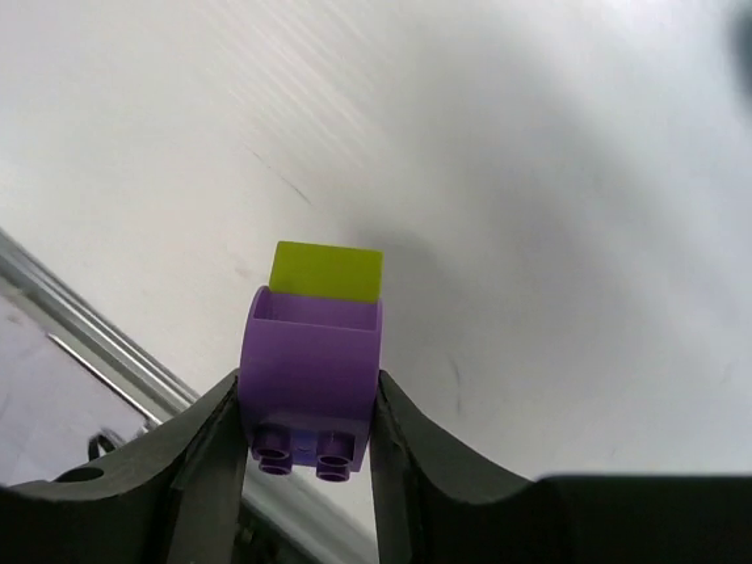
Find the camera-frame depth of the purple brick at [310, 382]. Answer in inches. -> About 4.7 inches.
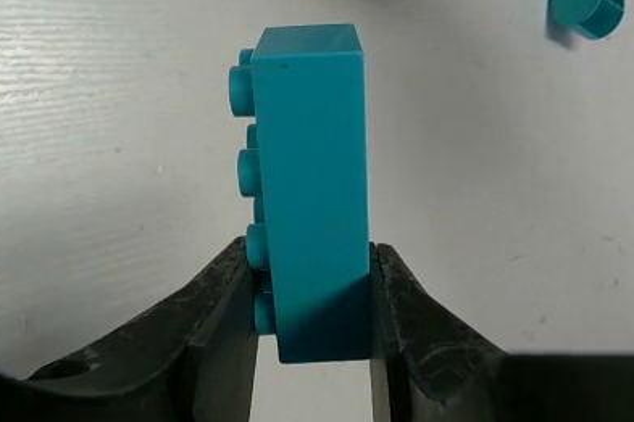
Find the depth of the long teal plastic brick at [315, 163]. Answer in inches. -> About 4.5 inches.
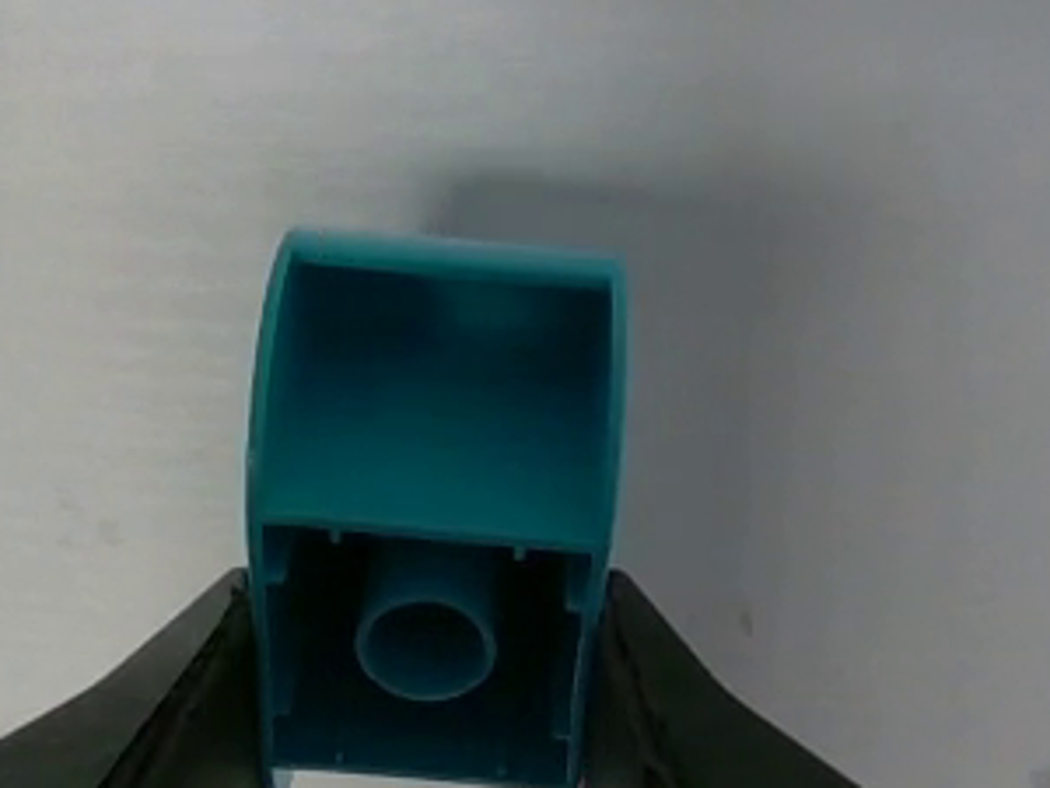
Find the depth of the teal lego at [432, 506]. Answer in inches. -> About 4.9 inches.
